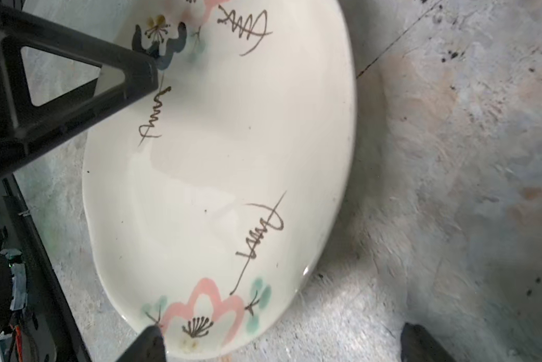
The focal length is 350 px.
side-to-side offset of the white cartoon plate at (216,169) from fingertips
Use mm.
Laterally, the white cartoon plate lies away from the gripper tips by 32 millimeters to the left.
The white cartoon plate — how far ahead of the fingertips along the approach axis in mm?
Along where the gripper points, the separation between its tips and the white cartoon plate is 97 millimeters.
